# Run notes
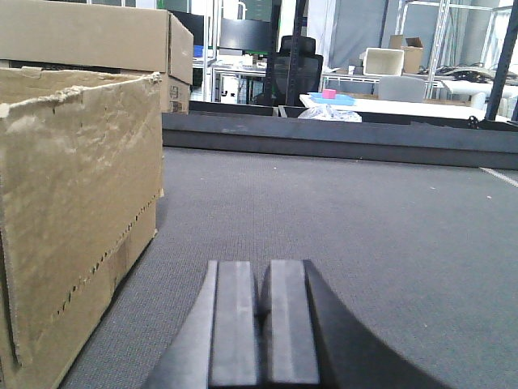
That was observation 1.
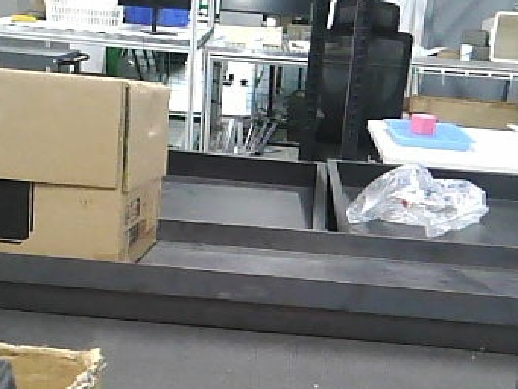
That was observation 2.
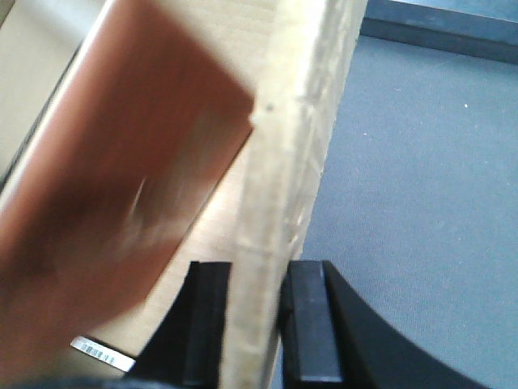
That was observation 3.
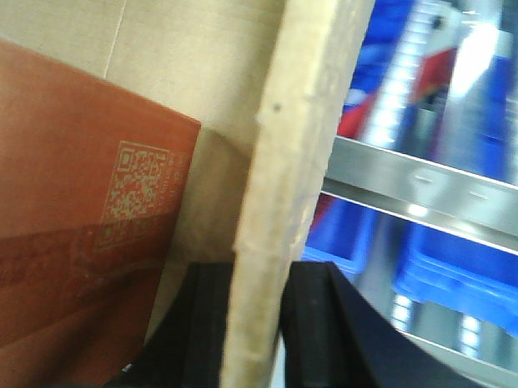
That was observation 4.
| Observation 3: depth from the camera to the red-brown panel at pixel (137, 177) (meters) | 0.162 |
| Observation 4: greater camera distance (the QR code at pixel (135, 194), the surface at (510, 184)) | surface at (510, 184) |
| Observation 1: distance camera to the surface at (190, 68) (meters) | 1.135 |
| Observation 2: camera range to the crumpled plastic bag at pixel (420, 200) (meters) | 1.682 |
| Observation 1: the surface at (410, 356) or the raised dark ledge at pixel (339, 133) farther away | raised dark ledge at pixel (339, 133) |
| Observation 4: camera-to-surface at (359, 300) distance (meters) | 0.089 |
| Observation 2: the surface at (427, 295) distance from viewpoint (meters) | 0.915 |
